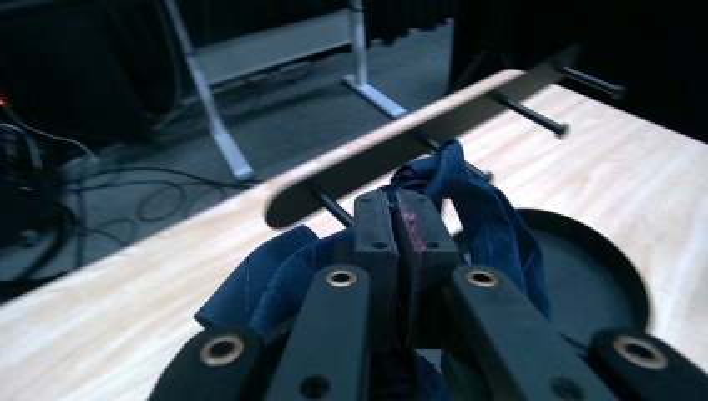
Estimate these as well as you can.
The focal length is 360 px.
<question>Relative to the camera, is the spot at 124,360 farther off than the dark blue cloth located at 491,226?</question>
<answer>yes</answer>
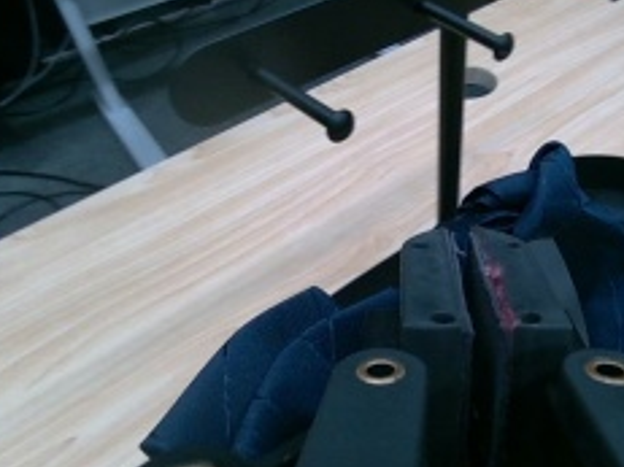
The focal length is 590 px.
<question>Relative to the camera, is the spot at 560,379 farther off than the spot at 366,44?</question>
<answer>no</answer>
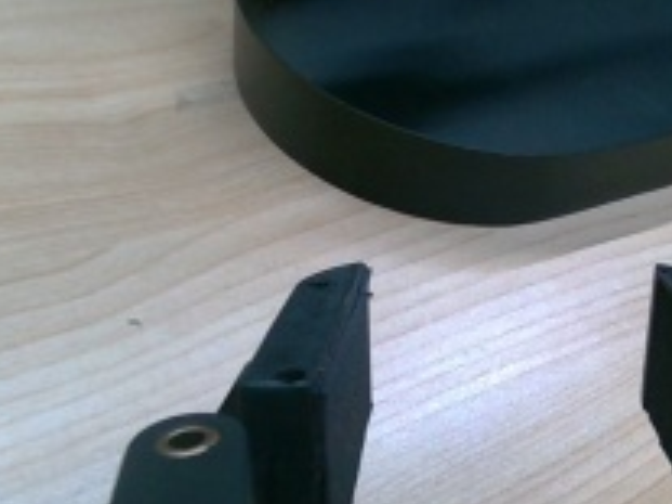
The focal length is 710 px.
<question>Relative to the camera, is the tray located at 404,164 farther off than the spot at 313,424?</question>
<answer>yes</answer>
